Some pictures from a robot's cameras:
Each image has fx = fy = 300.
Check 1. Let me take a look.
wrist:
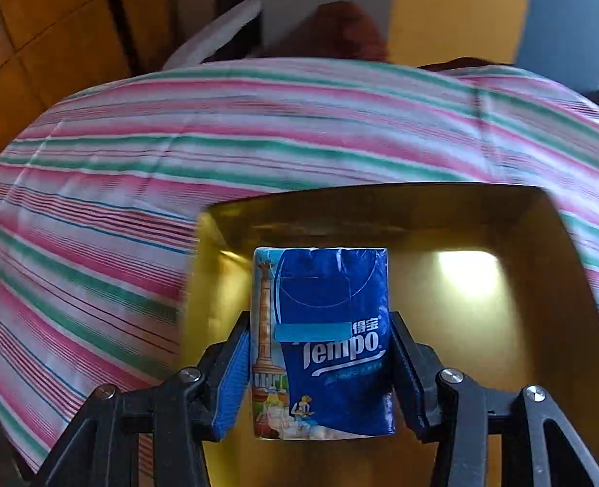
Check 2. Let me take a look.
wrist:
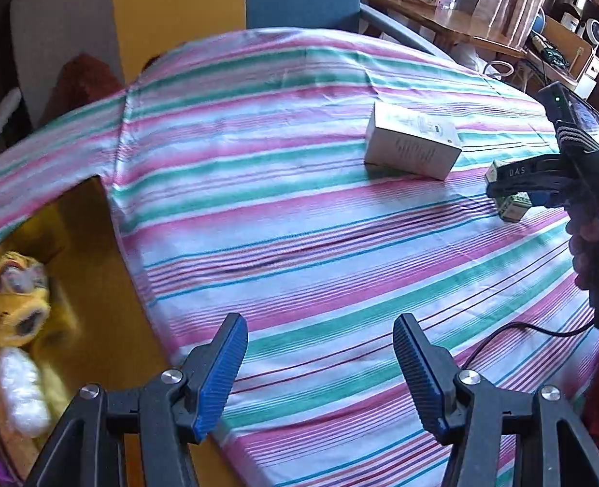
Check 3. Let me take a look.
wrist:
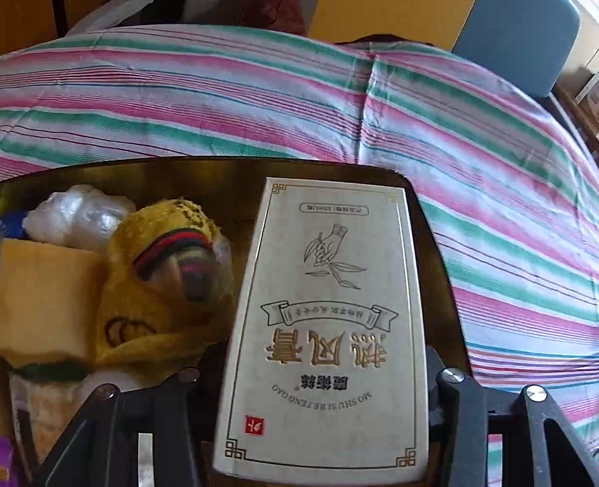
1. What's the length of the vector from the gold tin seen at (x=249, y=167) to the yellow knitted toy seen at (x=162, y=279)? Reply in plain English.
As the crow flies, the gold tin seen at (x=249, y=167) to the yellow knitted toy seen at (x=162, y=279) is 7.0 centimetres.
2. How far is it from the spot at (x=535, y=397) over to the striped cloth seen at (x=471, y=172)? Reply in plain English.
Taking depth into account, the spot at (x=535, y=397) and the striped cloth seen at (x=471, y=172) are 24.9 centimetres apart.
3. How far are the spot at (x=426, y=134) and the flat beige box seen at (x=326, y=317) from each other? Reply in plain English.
The direct distance between the spot at (x=426, y=134) and the flat beige box seen at (x=326, y=317) works out to 24.7 centimetres.
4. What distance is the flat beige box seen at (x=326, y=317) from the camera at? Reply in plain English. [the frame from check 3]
Along the camera's viewing axis, the flat beige box seen at (x=326, y=317) is 8.7 centimetres out.
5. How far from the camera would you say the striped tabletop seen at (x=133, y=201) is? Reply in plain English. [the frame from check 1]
In camera coordinates, the striped tabletop seen at (x=133, y=201) has a depth of 26.4 centimetres.
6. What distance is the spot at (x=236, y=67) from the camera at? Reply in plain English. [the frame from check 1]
Measured from the camera, the spot at (x=236, y=67) is 35.9 centimetres away.
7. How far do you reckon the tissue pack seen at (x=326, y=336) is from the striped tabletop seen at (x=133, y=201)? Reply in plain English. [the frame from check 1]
The tissue pack seen at (x=326, y=336) and the striped tabletop seen at (x=133, y=201) sit about 25.3 centimetres from each other.
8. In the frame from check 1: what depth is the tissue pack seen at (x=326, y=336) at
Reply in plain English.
The depth of the tissue pack seen at (x=326, y=336) is 9.9 centimetres.
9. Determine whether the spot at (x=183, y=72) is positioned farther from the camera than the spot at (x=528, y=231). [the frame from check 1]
Yes.
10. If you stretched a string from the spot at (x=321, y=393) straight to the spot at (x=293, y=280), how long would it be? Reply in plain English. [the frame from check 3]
The distance of the spot at (x=321, y=393) from the spot at (x=293, y=280) is about 3.7 centimetres.
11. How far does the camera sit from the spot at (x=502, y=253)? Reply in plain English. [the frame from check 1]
The camera is separated from the spot at (x=502, y=253) by 21.1 centimetres.
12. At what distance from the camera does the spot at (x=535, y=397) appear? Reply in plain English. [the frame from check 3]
Measured from the camera, the spot at (x=535, y=397) is 5.8 centimetres away.
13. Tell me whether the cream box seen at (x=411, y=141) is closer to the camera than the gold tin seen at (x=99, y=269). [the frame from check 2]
No.
